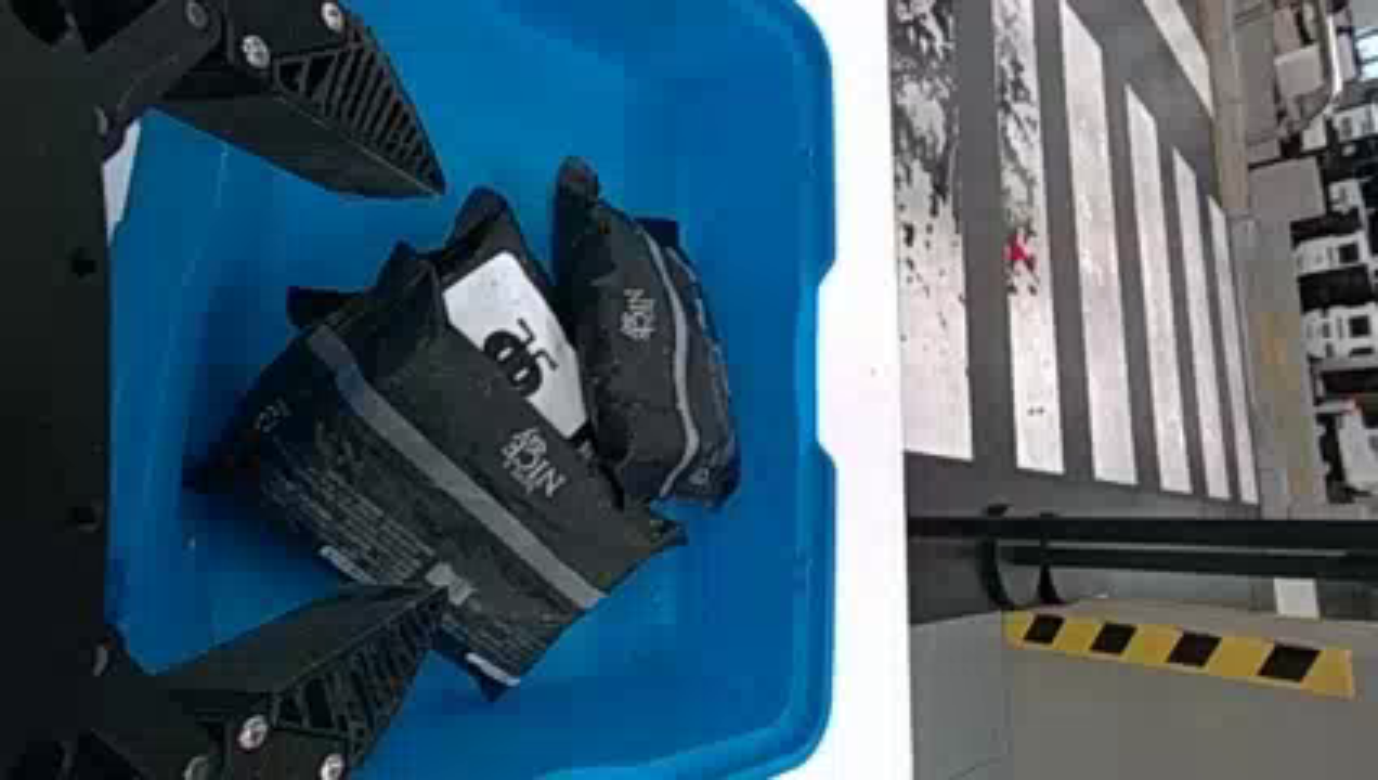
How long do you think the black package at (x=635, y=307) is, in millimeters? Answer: 113 millimeters
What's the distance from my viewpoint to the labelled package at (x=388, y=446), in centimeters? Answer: 20.2 centimeters
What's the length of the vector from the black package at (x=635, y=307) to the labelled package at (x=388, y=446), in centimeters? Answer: 10.0 centimeters
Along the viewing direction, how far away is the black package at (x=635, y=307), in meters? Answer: 0.262 meters
